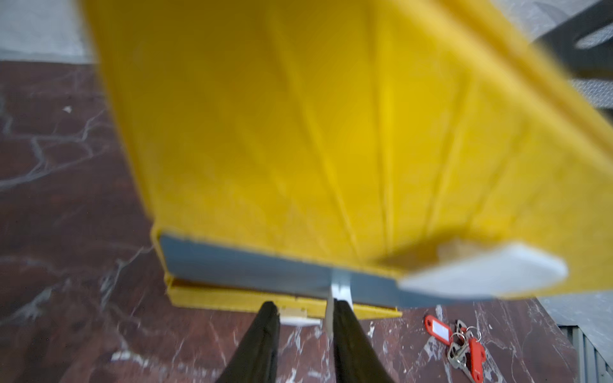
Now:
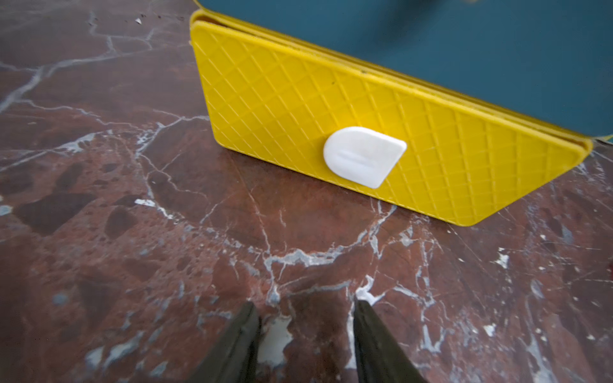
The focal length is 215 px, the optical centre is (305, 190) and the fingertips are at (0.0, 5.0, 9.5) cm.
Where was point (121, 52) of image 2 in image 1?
[55, 164]
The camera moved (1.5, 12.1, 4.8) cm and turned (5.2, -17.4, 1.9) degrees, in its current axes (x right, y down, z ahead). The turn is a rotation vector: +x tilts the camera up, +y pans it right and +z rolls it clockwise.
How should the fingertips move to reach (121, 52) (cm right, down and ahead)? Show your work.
Same point in image 1: (55, 164)
Lens distortion: small
Corrected for the turn = (55, 164) rotated by (-5.2, 17.4, -1.9) degrees = (172, 193)
Disparity in y = 193 − 52 = 141 px
Pixels from centre = 193 − 190 = 3 px
Depth = (focal length × move down − pixels from centre × move ahead) ÷ disparity = (215 × 12.1 − 3 × 4.8) ÷ 141 = (2601.5 − 14.4) ÷ 141 = 2587.1 ÷ 141 = 18.3 cm
Right of the camera ≈ -15.7 cm
Down from the camera ≈ -11.0 cm
From the fingertips = (right, down, depth) − fingertips = (-15.7, -11.0, 18.3) − (0.0, 5.0, 9.5) = (-15.7, -16.0, 8.8) cm
Between the fingers? no
